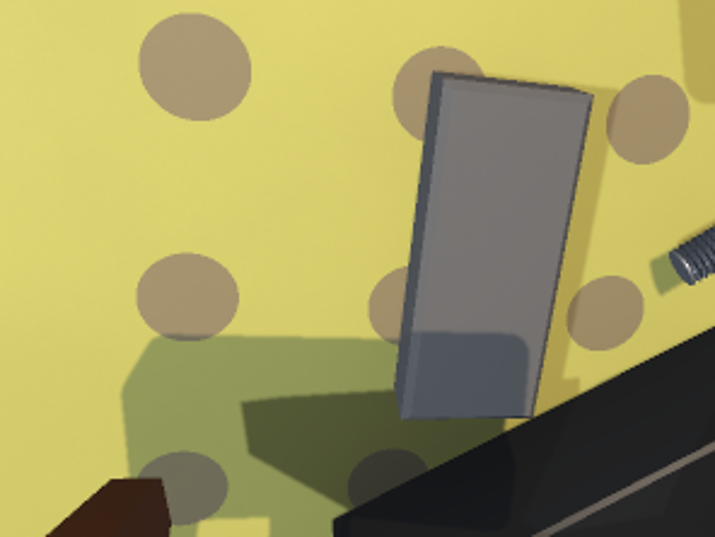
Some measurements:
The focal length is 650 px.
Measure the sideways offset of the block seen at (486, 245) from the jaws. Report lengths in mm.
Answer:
Left 4 mm
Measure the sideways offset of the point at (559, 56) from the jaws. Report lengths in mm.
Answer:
Right 10 mm
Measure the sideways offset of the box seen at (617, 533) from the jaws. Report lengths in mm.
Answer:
Right 20 mm
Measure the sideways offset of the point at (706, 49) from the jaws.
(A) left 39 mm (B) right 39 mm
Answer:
(B) right 39 mm
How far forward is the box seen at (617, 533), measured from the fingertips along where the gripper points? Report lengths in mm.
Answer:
8 mm
